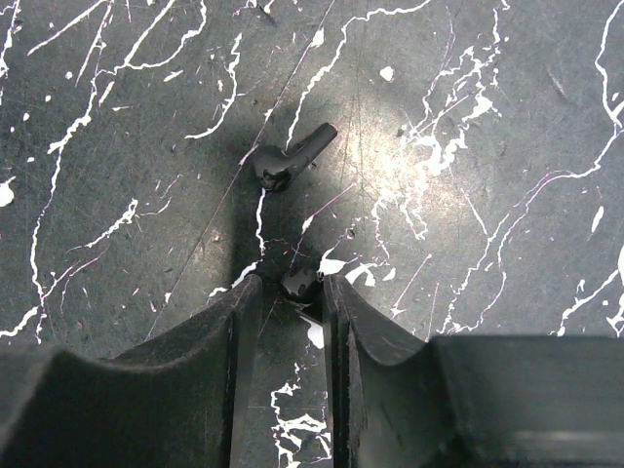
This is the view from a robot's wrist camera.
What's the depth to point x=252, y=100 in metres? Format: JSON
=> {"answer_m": 0.14}
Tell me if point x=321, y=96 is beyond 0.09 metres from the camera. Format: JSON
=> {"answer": true}
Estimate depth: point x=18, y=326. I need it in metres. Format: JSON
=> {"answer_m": 0.15}
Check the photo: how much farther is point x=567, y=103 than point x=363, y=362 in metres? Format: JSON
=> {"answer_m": 0.08}
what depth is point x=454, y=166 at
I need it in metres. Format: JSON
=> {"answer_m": 0.14}
